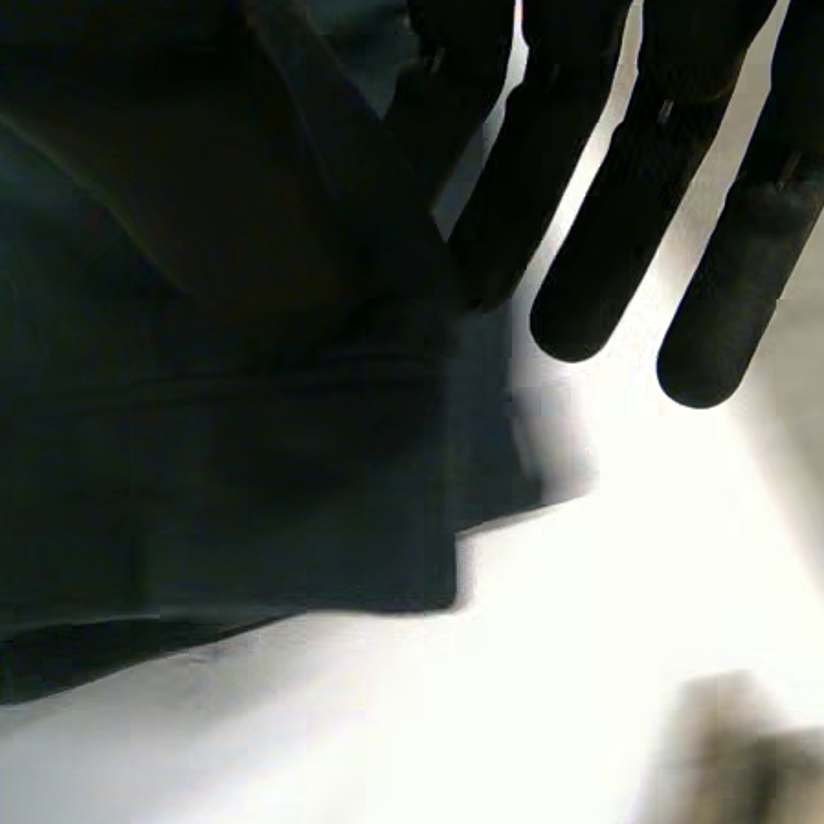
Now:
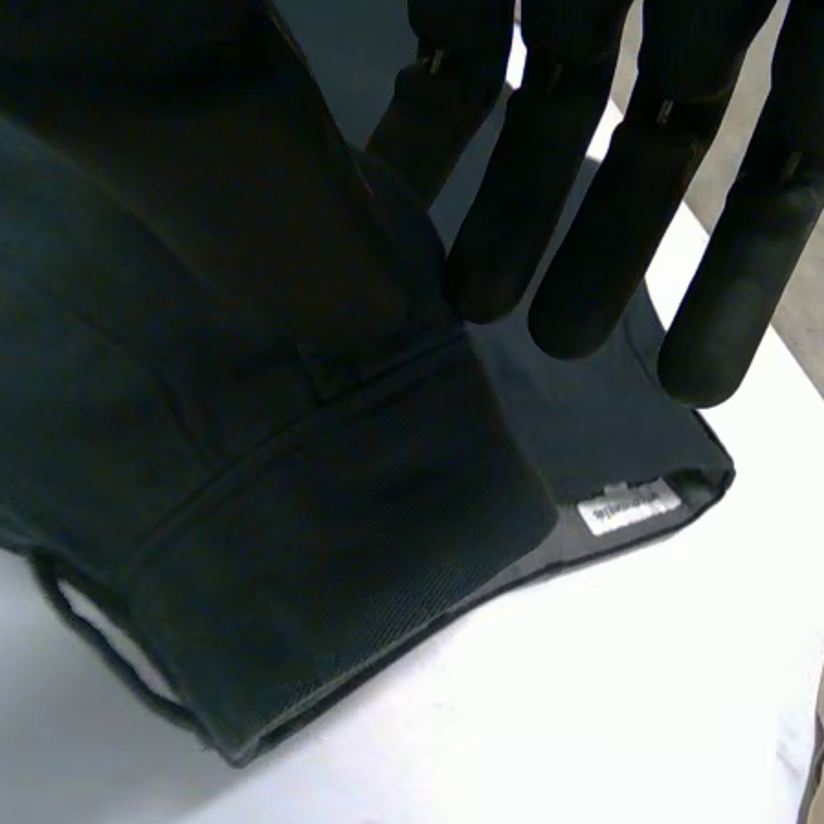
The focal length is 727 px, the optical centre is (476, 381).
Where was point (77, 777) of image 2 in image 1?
out of view
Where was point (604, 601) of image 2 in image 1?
[430, 648]
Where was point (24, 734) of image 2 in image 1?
out of view
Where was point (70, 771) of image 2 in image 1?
out of view
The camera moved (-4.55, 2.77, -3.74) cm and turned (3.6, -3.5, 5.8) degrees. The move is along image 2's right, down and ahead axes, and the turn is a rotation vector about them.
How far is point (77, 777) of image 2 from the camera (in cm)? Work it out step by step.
Same point in image 1: out of view, so can't triangulate
Estimated depth ≈ 17.4 cm
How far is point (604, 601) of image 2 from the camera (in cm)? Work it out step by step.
Same point in image 1: (430, 648)
Lens distortion: small
Corrected for the turn = (430, 648) rotated by (-3.6, 3.5, -5.8) degrees = (504, 702)
Parallax in y = 702 - 601 = 101 px
Pixels from centre = 702 - 381 = 321 px
Depth = (focal length * move down - pixels from centre * move ahead) / parallax = (727 * 2.77 - 321 * (-3.74)) / 101 = (2013.79 - (-1200.54)) / 101 = 3214.33 / 101 = 31.8 cm
